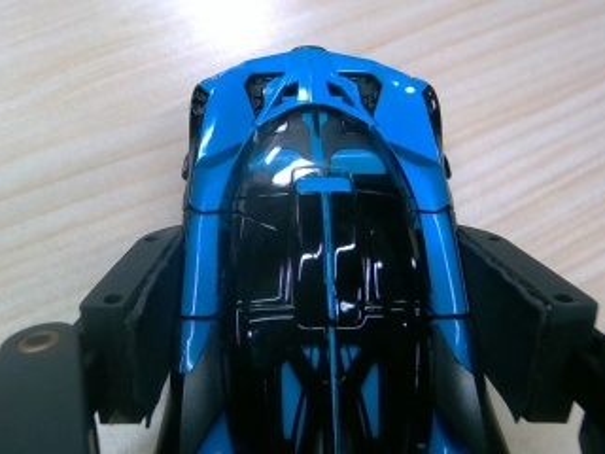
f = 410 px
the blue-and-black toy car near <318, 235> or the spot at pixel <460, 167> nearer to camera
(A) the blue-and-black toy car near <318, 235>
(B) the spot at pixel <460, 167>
A

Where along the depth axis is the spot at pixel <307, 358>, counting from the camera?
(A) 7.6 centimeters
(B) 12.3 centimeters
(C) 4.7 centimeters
A

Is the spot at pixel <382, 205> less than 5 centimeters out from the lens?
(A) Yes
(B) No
B

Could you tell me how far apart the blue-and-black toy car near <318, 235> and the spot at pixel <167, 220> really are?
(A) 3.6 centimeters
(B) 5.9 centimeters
B

